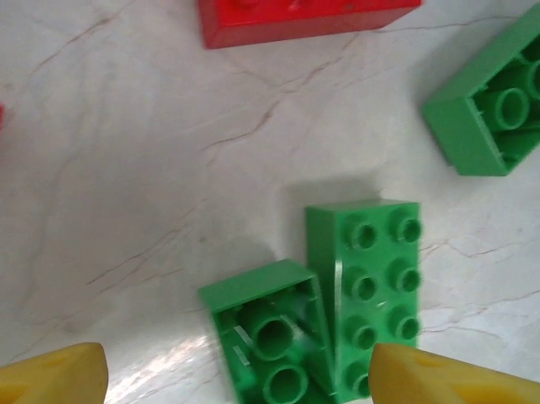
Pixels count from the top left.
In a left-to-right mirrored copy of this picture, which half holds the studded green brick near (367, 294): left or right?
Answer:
Left
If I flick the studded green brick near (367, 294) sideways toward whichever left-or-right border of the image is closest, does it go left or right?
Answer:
Right
